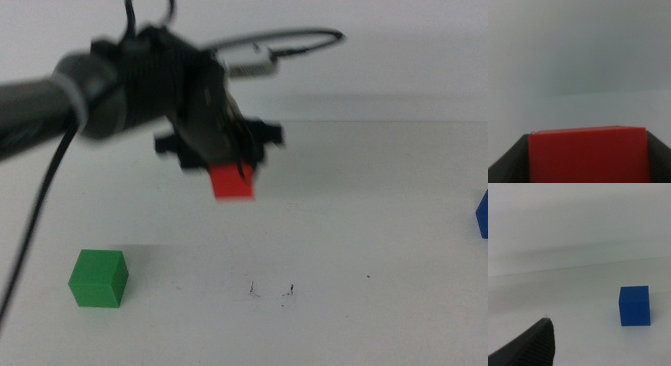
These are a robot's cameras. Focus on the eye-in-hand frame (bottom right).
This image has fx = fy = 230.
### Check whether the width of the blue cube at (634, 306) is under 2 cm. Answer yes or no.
no

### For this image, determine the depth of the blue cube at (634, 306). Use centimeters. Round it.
approximately 37 cm

